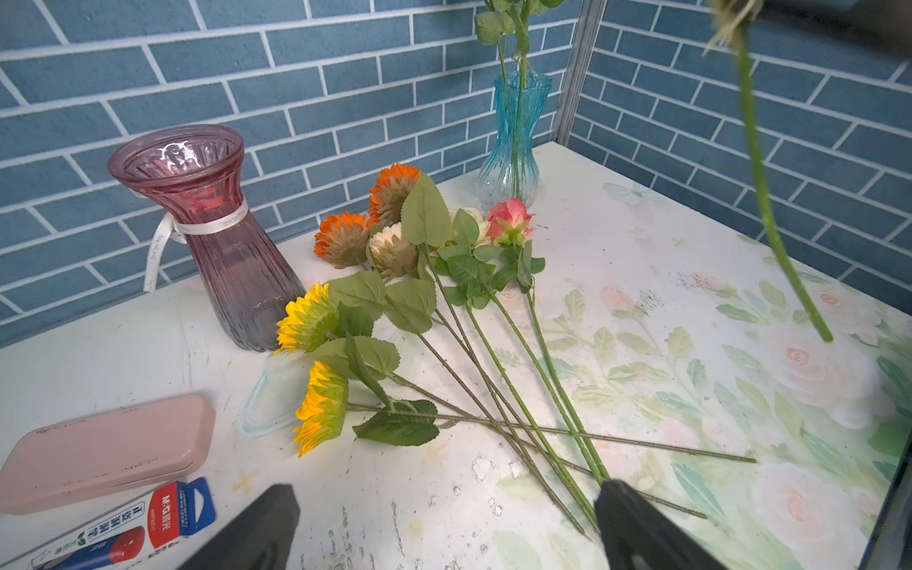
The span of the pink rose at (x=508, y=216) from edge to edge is six centimetres.
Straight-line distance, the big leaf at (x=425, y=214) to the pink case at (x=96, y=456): forty centimetres.
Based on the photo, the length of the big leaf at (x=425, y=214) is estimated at nine centimetres.
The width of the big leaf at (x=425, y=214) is six centimetres.
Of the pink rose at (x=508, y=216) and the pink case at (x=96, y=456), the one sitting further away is the pink rose.
